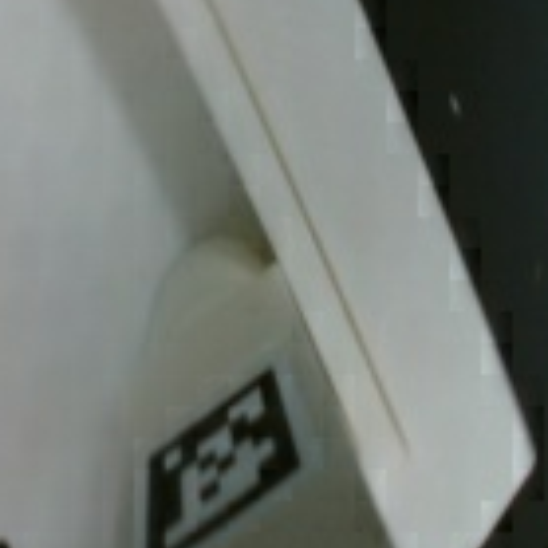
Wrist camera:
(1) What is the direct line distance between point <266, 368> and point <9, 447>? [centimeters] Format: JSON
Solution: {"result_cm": 7.4}
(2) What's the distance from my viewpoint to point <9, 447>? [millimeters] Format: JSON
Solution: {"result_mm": 139}
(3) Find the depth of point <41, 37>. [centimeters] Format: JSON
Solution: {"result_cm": 12.8}
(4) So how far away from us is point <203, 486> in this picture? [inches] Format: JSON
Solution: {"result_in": 3.3}
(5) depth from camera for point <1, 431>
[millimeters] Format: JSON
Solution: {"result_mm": 138}
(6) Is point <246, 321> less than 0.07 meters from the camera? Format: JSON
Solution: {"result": false}
